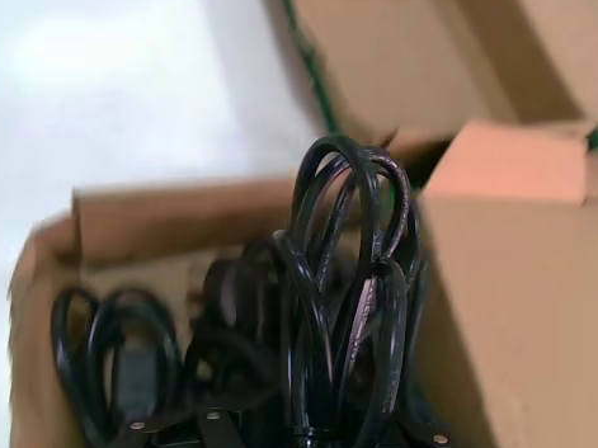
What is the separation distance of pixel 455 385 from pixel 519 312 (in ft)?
0.230

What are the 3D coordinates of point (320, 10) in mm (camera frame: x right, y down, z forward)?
(18, -176, 402)

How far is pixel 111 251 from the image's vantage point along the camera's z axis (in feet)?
0.866

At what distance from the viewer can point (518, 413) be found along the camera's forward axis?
0.905ft

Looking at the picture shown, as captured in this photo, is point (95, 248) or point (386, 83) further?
point (386, 83)

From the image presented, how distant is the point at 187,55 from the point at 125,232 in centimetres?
16.2

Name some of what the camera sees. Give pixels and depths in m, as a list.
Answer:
- empty box [390, 34]: 0.418 m

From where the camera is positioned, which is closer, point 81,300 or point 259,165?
point 81,300

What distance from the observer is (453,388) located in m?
0.283

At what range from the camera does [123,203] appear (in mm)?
239

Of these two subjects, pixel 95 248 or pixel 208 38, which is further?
pixel 208 38

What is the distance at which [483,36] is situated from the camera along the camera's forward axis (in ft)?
1.471

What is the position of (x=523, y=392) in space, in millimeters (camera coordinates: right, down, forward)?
(127, 95, 285)

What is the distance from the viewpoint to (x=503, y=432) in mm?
265

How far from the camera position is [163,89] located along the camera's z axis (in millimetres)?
339

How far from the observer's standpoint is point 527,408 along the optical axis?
0.281 m

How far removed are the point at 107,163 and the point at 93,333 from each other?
0.116 meters

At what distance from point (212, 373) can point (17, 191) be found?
0.156m
